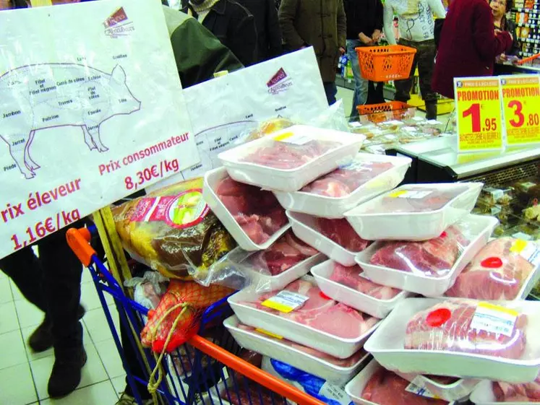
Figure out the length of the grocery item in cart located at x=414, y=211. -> Approx. 0.23 m
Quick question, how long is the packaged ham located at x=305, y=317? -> Approx. 0.26 m
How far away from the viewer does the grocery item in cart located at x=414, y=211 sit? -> Approx. 1.38 m
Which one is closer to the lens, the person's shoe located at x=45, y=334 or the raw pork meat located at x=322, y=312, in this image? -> The raw pork meat
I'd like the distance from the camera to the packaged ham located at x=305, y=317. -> Approx. 1.41 m
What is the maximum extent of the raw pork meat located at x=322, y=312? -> Approx. 0.23 m
